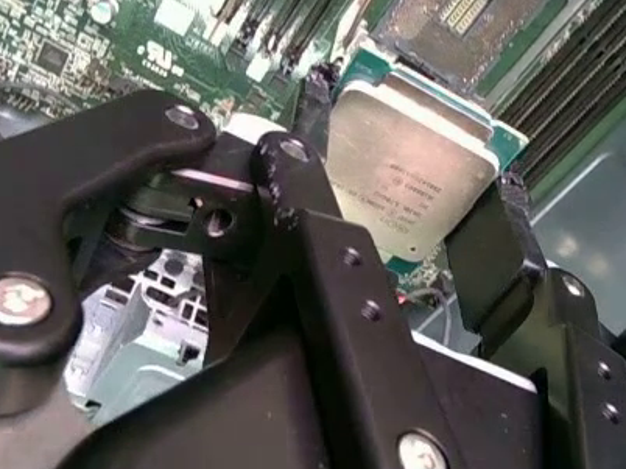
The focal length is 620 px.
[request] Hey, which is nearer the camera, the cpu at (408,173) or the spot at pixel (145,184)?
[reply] The spot at pixel (145,184)
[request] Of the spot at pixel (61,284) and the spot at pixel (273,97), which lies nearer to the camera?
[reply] The spot at pixel (61,284)
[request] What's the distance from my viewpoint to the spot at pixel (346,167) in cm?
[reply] 14.5 centimeters
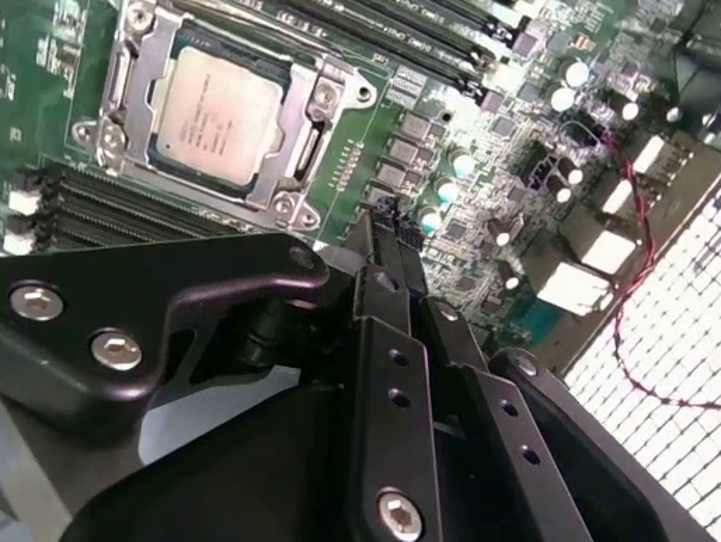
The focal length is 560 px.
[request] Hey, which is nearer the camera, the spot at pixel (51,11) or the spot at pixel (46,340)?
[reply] The spot at pixel (46,340)
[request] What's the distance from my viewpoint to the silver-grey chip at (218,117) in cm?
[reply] 20.1 centimeters
